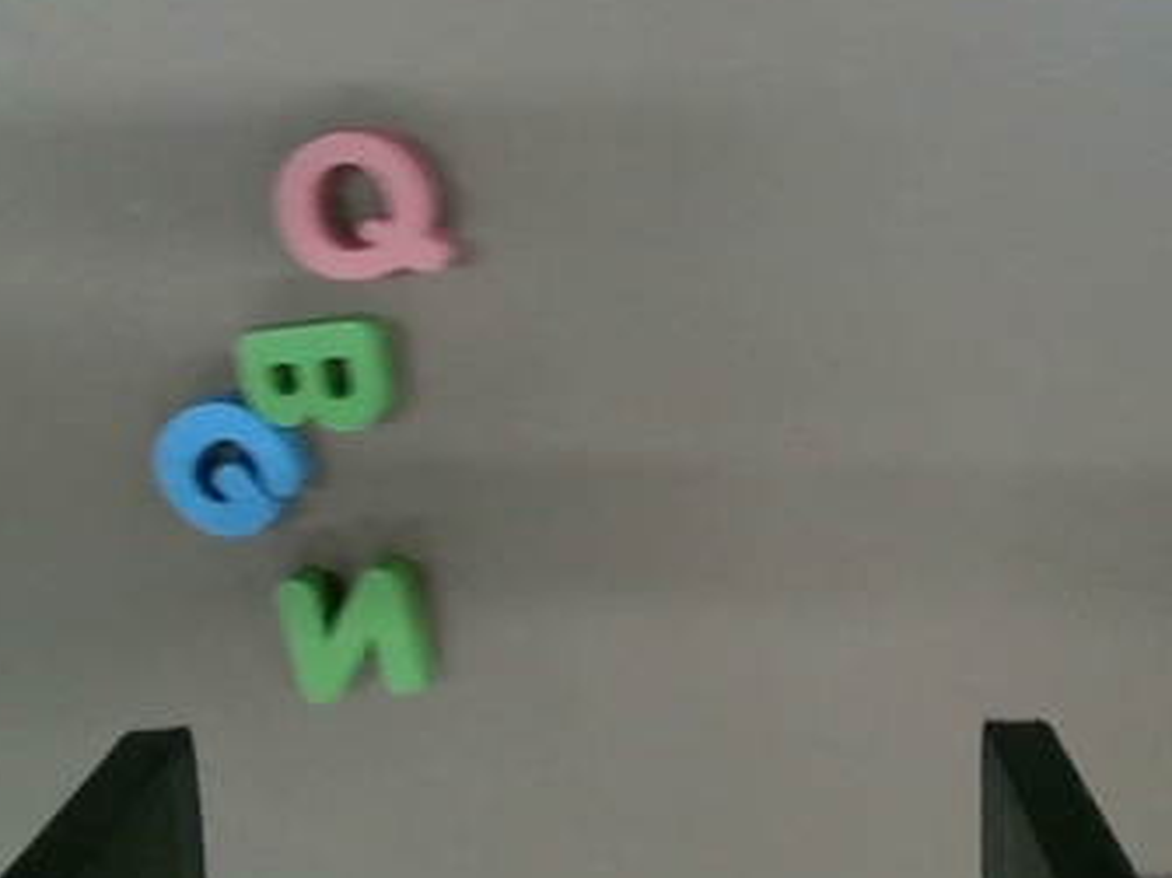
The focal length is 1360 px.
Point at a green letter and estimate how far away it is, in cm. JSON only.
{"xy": [379, 620], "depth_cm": 30.2}
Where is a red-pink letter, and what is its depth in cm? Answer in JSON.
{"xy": [404, 239], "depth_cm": 28.3}
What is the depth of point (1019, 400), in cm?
28.6
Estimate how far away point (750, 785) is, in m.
0.311
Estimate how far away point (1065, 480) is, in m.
0.289
